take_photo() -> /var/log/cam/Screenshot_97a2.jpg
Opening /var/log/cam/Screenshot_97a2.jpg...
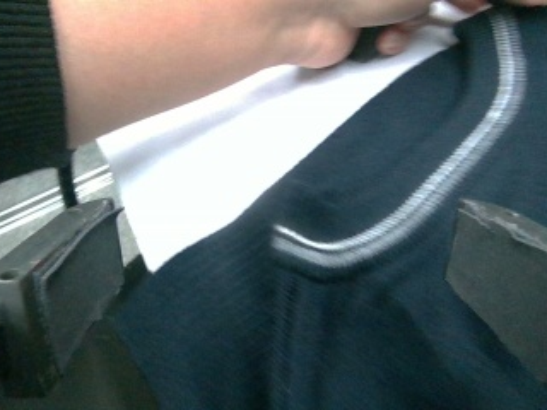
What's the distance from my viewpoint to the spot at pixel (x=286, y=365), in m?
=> 0.122 m
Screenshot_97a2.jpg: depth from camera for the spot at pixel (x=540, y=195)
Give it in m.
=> 0.150 m
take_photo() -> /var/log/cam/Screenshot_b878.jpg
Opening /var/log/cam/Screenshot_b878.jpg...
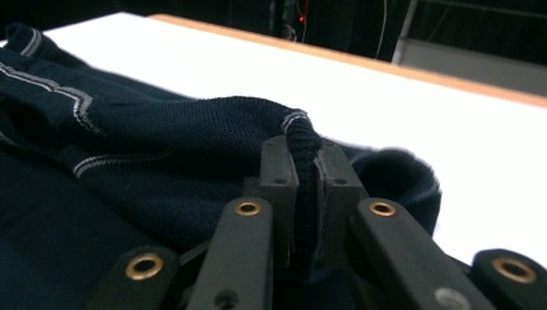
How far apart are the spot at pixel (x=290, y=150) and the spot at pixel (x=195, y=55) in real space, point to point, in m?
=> 0.405 m
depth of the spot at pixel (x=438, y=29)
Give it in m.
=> 1.508 m
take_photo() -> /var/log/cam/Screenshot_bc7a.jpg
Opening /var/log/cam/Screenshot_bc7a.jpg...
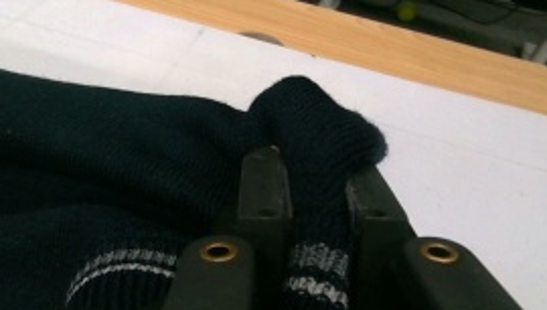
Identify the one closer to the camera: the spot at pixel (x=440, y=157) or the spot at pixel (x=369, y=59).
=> The spot at pixel (x=440, y=157)
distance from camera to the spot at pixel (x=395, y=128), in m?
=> 0.257 m
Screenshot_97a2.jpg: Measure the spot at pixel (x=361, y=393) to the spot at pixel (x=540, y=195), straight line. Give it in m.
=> 0.105 m
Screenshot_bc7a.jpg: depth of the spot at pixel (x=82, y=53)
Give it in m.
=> 0.281 m
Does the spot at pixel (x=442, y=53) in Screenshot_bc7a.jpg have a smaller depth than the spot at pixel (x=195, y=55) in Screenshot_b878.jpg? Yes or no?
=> Yes
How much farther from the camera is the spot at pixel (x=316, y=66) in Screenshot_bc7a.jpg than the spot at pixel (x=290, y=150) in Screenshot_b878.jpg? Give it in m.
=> 0.184 m
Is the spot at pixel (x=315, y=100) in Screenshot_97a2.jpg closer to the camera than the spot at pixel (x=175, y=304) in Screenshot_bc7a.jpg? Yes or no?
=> No
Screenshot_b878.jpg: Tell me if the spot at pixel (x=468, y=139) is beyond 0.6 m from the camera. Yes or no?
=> No
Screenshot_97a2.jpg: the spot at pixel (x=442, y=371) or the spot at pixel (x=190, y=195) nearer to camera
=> The spot at pixel (x=442, y=371)
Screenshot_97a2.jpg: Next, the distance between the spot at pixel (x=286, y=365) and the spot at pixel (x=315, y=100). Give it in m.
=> 0.137 m
